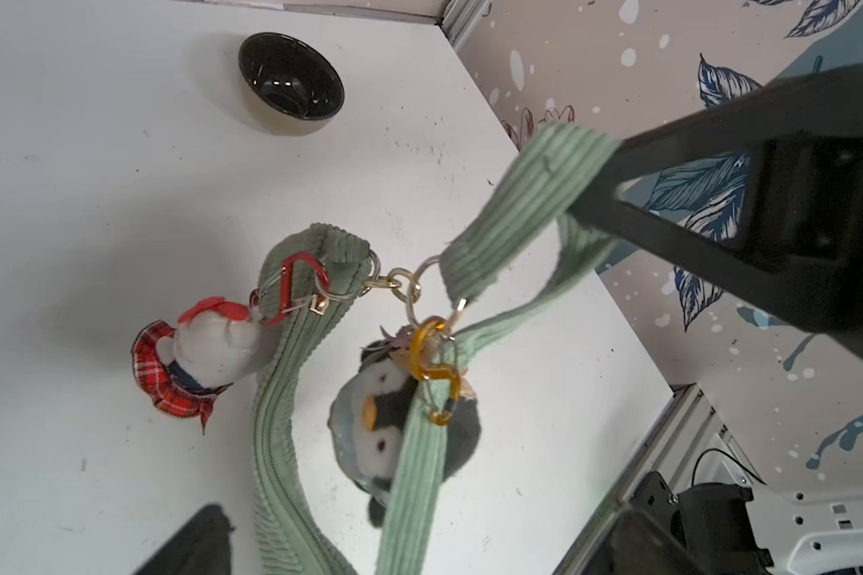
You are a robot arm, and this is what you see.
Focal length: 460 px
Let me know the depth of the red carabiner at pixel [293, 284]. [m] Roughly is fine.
0.22m, roughly.
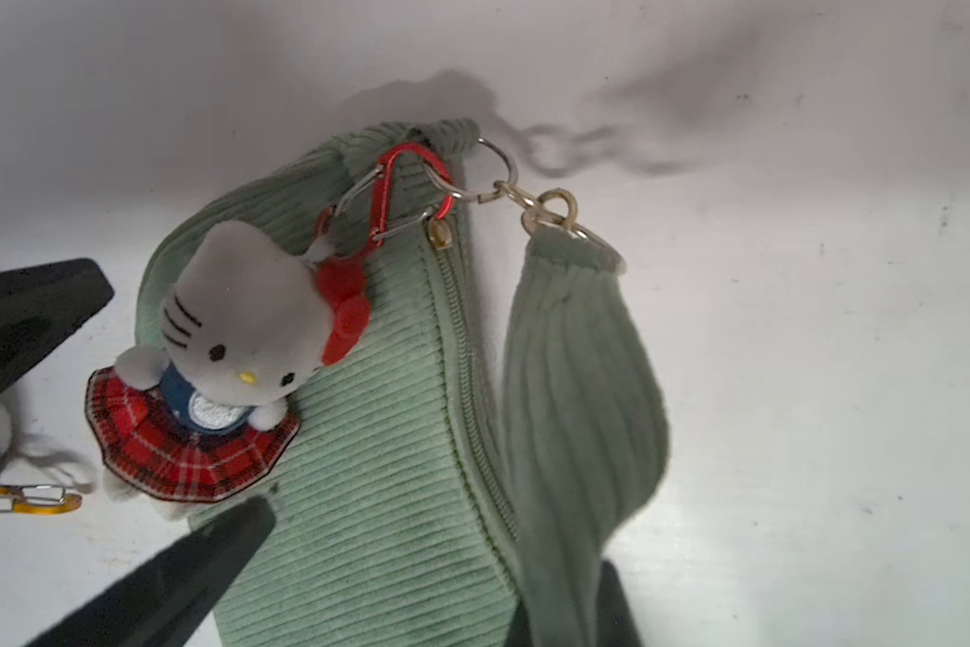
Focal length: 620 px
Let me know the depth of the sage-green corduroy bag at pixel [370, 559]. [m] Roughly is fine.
0.22m, roughly.
